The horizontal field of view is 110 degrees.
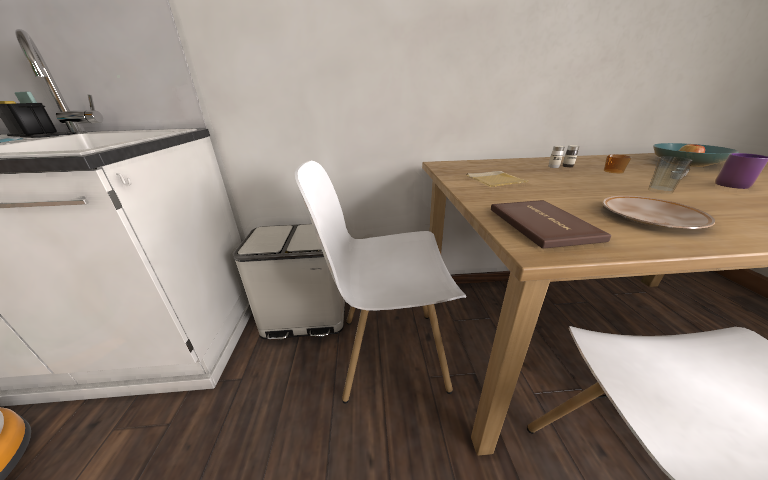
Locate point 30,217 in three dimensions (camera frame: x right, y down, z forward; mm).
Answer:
(-924, -59, 714)

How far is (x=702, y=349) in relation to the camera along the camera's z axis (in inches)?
26.22

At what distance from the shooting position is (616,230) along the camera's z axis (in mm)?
600

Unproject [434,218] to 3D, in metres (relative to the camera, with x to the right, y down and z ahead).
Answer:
(0.236, -0.100, 1.274)

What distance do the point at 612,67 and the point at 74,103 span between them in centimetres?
222.4

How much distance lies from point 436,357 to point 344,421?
0.45 meters

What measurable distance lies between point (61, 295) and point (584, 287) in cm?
229.3

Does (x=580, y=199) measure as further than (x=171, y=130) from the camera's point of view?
No

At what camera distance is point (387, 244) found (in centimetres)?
116.1

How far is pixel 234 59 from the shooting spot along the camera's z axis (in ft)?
3.48

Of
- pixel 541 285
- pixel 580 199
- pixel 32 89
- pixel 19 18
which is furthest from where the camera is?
pixel 32 89

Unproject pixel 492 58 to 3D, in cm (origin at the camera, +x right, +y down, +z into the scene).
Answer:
(44.8, -74.9, 112.7)

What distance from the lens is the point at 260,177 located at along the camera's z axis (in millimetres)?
1279

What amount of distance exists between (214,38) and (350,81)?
0.52 m

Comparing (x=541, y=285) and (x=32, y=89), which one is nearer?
(x=541, y=285)

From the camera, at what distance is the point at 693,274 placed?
1.69m

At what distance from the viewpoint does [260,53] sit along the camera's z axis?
1058 mm

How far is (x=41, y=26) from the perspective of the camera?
96.8cm

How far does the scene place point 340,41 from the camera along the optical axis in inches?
41.74

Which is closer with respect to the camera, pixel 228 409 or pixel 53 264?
pixel 53 264

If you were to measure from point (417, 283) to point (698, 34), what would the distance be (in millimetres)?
1586

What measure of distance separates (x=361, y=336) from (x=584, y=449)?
0.80m

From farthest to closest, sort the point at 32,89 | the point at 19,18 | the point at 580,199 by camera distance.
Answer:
the point at 32,89 > the point at 19,18 > the point at 580,199
